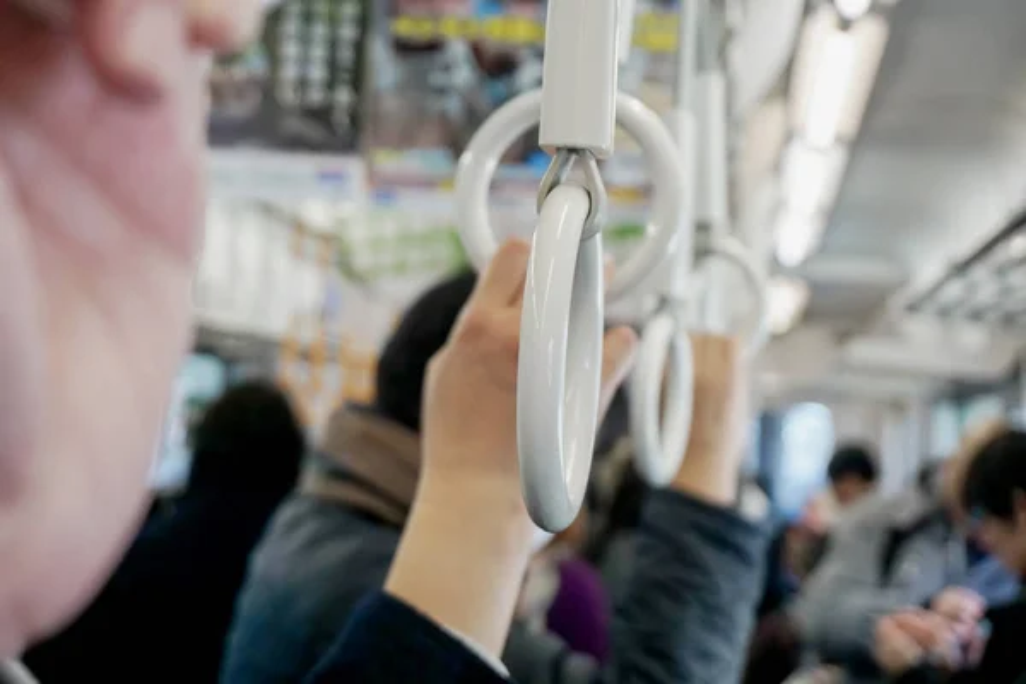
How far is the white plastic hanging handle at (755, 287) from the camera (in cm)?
90.9
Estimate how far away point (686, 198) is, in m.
0.776
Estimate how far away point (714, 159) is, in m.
0.948
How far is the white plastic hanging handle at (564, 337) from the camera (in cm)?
33.3
